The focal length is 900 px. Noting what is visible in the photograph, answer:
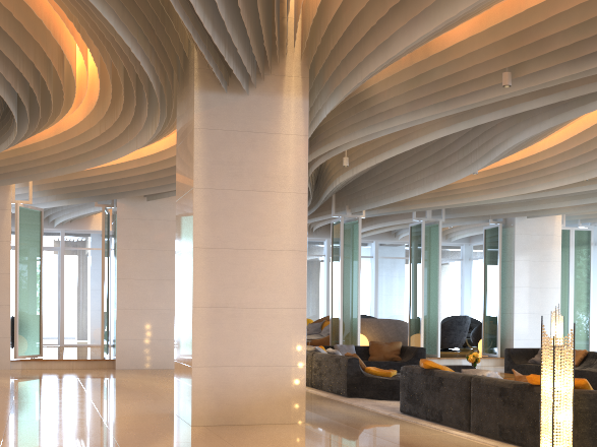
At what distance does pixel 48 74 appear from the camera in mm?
10571

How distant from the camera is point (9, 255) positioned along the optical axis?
1839cm

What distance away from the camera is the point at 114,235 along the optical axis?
19293 mm

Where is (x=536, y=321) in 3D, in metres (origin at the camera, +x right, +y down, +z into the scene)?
(5.65, 2.33, 21.26)

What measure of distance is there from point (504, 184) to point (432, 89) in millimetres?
7391

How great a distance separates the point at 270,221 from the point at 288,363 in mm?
1533

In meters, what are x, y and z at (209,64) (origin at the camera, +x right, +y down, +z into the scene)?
(-0.89, -1.57, 9.22)

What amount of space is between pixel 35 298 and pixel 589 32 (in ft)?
45.9

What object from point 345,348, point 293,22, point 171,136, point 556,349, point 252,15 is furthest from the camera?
point 345,348

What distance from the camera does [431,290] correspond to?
69.9 ft

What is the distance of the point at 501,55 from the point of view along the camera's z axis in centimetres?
926

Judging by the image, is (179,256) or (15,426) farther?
(179,256)

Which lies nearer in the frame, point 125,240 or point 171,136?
point 171,136

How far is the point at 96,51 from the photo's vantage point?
33.6 ft

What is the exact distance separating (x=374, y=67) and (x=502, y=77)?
145 cm

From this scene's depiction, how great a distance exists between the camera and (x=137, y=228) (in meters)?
18.9

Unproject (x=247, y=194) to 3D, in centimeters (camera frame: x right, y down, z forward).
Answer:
(-54, -30, 970)

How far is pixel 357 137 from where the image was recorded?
39.4 ft

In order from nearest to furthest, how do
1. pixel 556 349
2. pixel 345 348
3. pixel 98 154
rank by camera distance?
1. pixel 556 349
2. pixel 98 154
3. pixel 345 348

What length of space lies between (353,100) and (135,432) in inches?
203

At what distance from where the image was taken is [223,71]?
931 centimetres

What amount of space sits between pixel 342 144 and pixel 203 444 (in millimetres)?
5595

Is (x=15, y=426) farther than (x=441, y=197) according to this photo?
No
